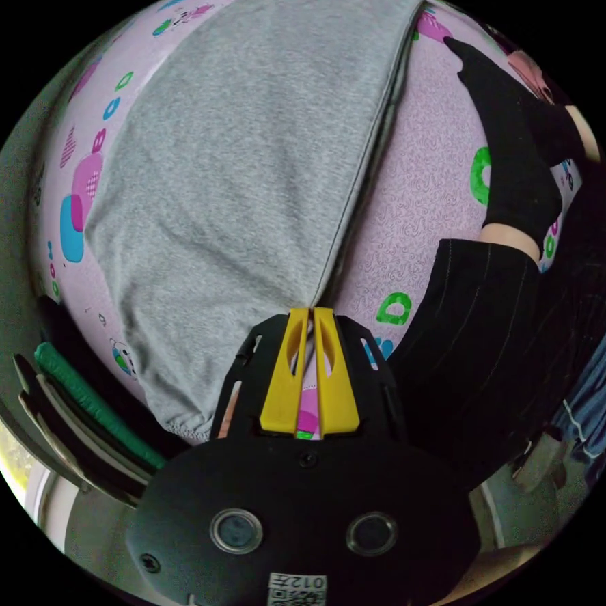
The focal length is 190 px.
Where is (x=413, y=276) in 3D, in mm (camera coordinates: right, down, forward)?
(133, -33, 210)

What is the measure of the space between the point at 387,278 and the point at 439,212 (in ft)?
0.341

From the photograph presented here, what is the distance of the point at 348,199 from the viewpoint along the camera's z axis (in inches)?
6.51

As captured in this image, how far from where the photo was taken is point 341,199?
0.165 meters

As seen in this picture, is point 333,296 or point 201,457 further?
point 333,296

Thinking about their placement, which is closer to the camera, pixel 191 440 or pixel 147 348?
pixel 147 348

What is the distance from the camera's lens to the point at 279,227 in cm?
18.2

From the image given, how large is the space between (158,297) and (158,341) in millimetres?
75

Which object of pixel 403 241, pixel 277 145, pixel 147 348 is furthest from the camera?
pixel 147 348

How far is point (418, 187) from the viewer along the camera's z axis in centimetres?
16.8

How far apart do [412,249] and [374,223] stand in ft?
0.179

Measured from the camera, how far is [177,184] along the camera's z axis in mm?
170

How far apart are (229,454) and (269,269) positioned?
17.7 centimetres

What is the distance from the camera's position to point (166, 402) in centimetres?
27.6

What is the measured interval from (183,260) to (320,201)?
6.50 inches

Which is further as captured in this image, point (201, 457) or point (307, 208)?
point (307, 208)

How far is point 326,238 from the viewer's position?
18.0 cm

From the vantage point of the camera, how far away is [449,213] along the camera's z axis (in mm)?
175

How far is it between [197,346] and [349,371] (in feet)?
0.786

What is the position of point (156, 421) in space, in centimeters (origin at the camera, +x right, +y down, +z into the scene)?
(-41.7, 33.0, 38.3)

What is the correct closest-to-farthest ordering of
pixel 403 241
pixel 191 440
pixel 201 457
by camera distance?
1. pixel 201 457
2. pixel 403 241
3. pixel 191 440

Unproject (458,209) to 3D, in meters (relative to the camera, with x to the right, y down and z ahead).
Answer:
(0.185, -0.115, 0.170)

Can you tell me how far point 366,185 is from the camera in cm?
16.8
